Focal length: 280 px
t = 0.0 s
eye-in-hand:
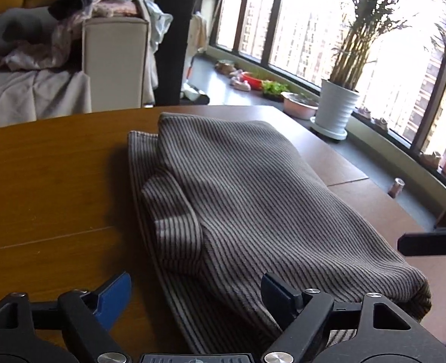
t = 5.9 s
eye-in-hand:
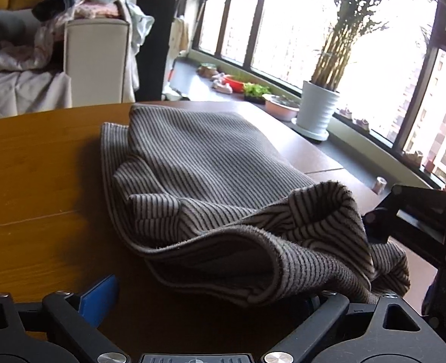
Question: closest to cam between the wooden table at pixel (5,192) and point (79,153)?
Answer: The wooden table at pixel (5,192)

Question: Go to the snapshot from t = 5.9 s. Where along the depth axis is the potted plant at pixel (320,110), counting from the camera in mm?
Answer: 1936 millimetres

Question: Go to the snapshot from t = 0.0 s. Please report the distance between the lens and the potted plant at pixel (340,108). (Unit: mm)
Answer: 1874 millimetres

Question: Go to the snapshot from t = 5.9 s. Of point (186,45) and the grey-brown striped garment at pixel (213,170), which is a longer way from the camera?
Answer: Point (186,45)

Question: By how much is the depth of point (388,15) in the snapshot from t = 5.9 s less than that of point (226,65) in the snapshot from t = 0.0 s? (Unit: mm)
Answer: 1696 millimetres

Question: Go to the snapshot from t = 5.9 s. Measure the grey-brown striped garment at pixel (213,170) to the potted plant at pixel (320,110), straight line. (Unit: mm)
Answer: 1908 millimetres

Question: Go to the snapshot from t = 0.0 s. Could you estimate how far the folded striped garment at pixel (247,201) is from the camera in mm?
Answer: 232 millimetres

